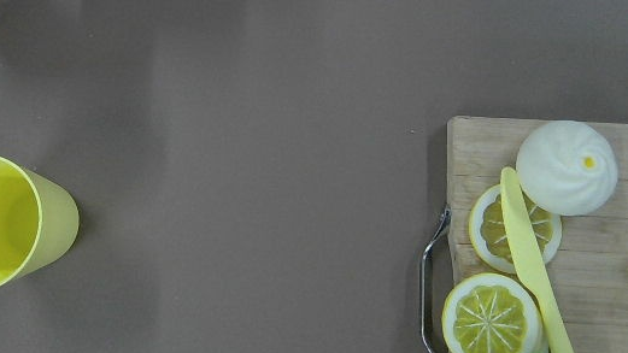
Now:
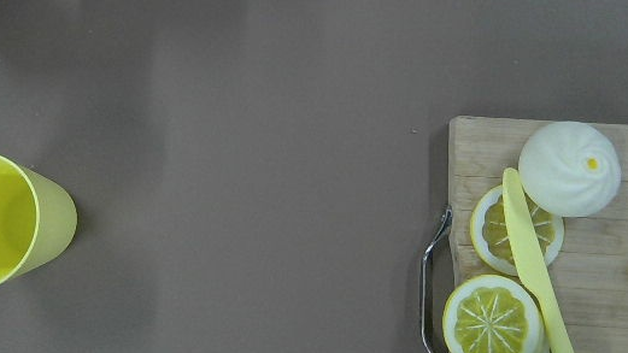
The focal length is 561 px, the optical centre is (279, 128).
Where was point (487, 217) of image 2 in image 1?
[485, 216]
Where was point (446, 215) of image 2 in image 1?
[445, 214]
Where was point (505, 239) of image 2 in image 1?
[503, 237]
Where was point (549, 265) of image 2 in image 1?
[547, 263]
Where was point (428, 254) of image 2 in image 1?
[427, 253]
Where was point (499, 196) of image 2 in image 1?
[497, 196]
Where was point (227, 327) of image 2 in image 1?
[228, 326]
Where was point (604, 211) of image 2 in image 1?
[602, 209]
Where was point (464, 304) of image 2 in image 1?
[463, 302]
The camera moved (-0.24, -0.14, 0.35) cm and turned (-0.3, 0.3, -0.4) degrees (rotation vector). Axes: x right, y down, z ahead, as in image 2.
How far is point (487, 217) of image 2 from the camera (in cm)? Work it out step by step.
Match in image 1: (485, 216)
Lens distortion: small
Without the rotation = (485, 216) rotated by (0.3, -0.3, 0.4) degrees = (481, 214)
Parallax in x = 481 − 487 = -6 px, too small to triangulate
Depth by eye ≈ 35.6 cm
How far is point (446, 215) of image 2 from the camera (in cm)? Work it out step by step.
Match in image 1: (445, 214)
Lens distortion: small
Without the rotation = (445, 214) rotated by (0.3, -0.3, 0.4) degrees = (441, 212)
Parallax in x = 441 − 446 = -5 px, too small to triangulate
Depth by eye ≈ 36.9 cm
